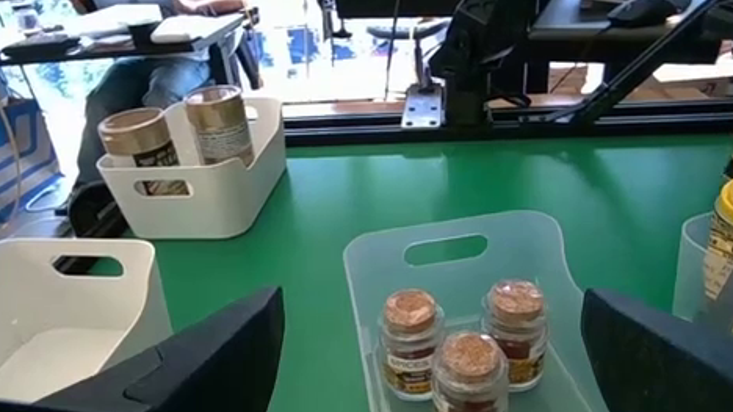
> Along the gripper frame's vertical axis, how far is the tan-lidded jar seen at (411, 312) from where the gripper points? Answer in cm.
Down by 9.1 cm
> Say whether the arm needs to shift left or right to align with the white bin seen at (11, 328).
Left
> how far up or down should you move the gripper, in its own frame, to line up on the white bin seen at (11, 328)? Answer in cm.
Down by 14.6 cm
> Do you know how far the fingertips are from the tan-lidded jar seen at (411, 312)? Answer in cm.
18.0 cm
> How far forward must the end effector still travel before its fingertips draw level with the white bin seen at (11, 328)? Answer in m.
0.225 m
